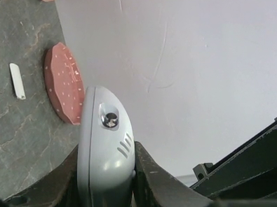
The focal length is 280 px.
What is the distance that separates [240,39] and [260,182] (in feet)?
2.165

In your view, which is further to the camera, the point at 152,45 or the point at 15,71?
the point at 152,45

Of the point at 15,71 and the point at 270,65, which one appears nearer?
the point at 15,71

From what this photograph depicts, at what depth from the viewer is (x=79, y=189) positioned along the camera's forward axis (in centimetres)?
9.4

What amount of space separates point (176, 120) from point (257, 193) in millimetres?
659

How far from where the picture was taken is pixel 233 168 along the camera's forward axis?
169 mm

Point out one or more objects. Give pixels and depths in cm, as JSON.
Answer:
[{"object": "pink round mat", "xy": [64, 83], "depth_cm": 63.2}, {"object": "white remote control", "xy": [104, 120], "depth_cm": 9.4}]

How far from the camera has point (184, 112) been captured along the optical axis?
31.93 inches

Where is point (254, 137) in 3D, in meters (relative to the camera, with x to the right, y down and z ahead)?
(0.071, 0.022, 0.175)

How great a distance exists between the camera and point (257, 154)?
16.6 centimetres

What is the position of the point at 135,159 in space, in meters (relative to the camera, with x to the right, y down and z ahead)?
(-0.001, 0.024, 0.117)

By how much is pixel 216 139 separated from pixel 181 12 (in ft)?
1.232

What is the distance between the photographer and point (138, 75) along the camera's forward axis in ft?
2.590

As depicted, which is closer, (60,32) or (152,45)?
(60,32)

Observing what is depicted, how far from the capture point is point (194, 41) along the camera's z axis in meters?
0.760

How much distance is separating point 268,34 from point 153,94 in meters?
0.335

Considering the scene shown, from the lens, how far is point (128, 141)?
3.86 inches

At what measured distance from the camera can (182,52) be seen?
76.9cm
